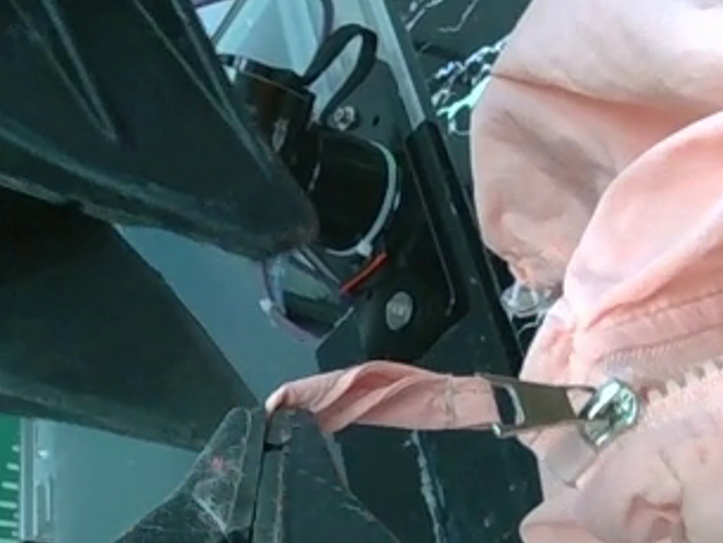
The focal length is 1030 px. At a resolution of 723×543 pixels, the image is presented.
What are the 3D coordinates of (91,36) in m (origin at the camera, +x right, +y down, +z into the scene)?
(-0.050, -0.043, 0.190)

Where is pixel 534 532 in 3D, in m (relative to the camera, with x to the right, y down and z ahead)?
(0.063, 0.096, 0.375)

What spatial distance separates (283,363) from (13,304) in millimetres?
404

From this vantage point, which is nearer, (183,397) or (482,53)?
(183,397)

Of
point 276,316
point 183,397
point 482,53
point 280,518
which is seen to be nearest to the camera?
point 280,518

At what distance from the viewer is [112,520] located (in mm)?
757

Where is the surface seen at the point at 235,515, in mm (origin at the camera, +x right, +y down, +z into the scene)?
(-12, 24, 99)

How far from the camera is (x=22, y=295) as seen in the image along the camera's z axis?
221 millimetres

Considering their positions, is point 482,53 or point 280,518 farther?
point 482,53

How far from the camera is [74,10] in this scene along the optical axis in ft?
0.635

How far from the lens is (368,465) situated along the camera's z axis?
1.715ft

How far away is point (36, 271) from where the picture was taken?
0.226m

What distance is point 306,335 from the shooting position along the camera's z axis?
23.81 inches

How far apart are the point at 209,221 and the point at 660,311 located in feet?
0.367

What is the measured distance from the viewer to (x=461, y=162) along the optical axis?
52.9cm

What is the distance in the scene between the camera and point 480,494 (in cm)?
45.4

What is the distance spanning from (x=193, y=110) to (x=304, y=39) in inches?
21.34

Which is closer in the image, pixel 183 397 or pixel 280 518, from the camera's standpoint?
pixel 280 518

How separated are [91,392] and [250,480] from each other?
0.109m

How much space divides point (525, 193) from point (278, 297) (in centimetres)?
28.6

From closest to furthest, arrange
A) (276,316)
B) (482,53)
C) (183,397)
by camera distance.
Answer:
(183,397) < (482,53) < (276,316)

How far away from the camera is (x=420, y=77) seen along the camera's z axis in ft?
1.904

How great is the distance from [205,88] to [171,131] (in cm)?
1.4
